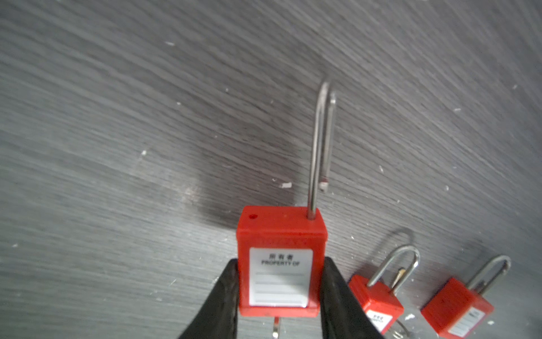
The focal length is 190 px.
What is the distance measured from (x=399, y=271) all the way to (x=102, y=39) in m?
0.229

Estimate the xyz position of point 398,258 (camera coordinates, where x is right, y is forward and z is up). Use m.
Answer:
(0.097, 0.153, -0.073)

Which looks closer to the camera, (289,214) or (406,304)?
(289,214)

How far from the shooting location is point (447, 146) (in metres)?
0.125

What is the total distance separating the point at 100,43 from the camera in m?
0.073

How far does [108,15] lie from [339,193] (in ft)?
0.437

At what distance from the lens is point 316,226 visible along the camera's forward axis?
8.3 cm

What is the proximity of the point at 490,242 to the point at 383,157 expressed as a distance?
157 mm

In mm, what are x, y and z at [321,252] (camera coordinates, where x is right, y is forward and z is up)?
(19, 81, -36)

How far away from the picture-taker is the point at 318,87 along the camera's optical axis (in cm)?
9.6

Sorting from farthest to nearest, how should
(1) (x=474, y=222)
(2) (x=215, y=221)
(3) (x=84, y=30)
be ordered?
(1) (x=474, y=222) → (2) (x=215, y=221) → (3) (x=84, y=30)

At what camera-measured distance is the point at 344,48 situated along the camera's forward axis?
3.62 inches

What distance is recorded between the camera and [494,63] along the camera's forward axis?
11.2cm

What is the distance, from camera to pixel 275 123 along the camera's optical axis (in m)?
0.097

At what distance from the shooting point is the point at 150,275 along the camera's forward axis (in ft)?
0.364

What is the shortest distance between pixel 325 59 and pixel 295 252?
85 millimetres

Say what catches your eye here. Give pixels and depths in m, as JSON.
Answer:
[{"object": "red padlock", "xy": [280, 232], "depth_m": 0.079}]

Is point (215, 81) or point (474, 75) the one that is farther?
point (474, 75)
